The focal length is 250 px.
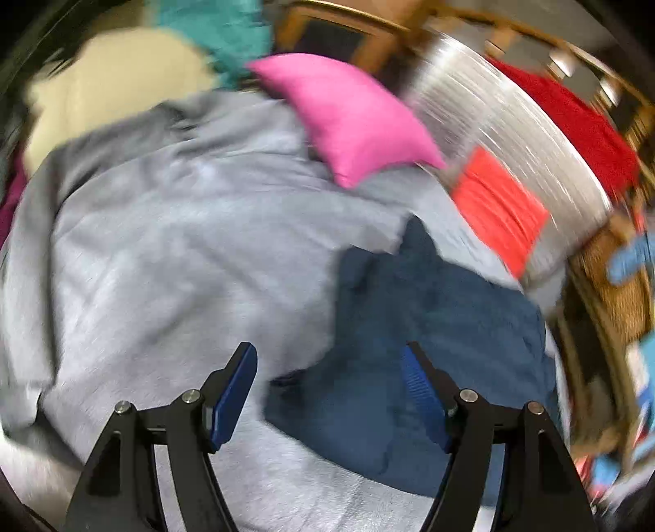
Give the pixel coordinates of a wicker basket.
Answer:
(629, 309)

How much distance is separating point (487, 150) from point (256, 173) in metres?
0.866

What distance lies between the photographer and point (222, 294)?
21.3cm

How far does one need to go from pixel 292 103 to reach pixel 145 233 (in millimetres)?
342

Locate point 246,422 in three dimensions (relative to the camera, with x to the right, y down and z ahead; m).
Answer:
(-0.060, 0.105, 0.158)

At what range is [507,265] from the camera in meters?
0.695

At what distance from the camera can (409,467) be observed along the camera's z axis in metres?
0.137

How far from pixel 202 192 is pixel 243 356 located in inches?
10.80

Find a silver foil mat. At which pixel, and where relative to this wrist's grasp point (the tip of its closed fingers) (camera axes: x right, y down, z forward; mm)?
(503, 122), offset (653, -620, 487)

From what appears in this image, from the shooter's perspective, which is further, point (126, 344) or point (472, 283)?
point (472, 283)

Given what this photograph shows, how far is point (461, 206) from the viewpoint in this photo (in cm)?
71.0

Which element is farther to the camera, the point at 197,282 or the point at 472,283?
the point at 472,283

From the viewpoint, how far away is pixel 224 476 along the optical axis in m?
0.125

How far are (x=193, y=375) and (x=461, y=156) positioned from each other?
1.038m

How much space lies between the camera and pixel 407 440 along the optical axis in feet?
0.484

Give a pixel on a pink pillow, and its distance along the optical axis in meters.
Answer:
[351,114], 0.348 meters

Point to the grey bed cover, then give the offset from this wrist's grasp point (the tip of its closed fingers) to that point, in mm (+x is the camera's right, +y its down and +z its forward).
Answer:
(172, 254), offset (-155, -61, 84)

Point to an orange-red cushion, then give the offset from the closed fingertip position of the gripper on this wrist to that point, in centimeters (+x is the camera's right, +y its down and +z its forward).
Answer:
[495, 204], offset (58.4, -29.8, 56.9)

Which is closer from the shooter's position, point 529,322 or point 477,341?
point 477,341

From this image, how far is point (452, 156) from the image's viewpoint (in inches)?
31.63

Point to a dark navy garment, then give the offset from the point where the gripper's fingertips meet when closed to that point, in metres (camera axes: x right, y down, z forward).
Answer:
(430, 343), offset (0.094, 0.023, 0.081)

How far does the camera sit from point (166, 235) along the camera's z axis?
225 mm

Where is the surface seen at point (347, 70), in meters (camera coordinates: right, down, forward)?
(0.041, -0.428, 0.378)
